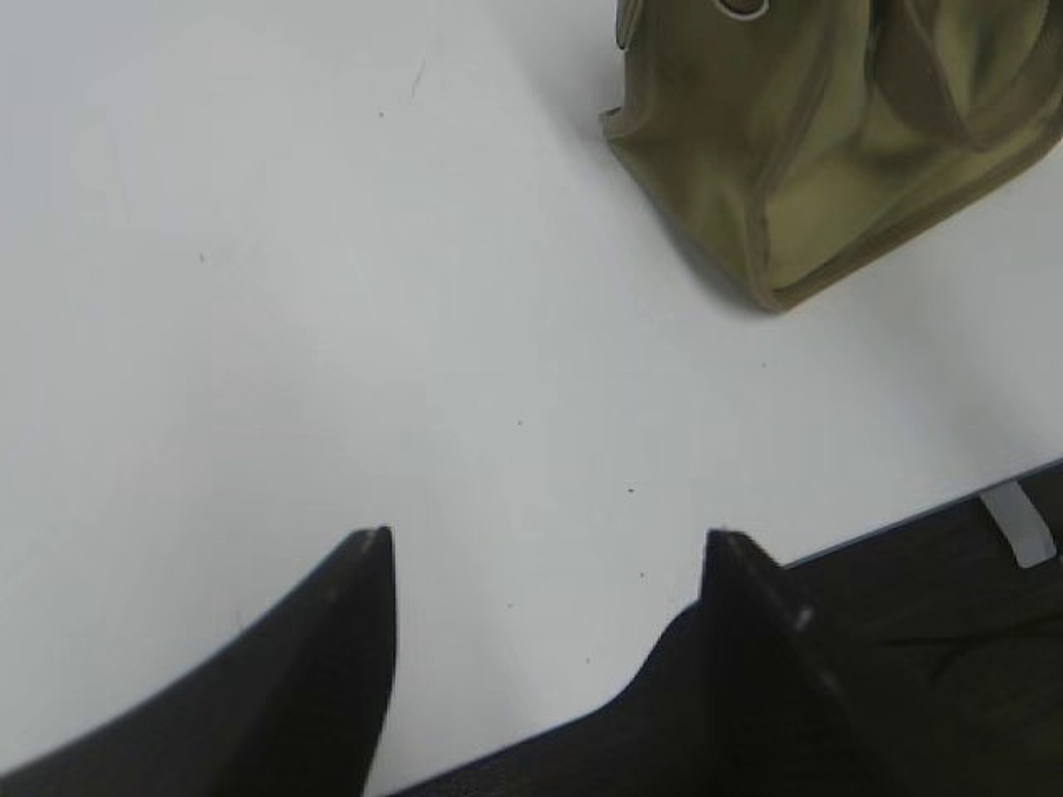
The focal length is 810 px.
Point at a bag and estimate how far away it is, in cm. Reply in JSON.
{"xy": [796, 150], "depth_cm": 34.6}
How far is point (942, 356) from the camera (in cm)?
40.4
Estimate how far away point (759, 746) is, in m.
0.093
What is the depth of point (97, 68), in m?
0.473
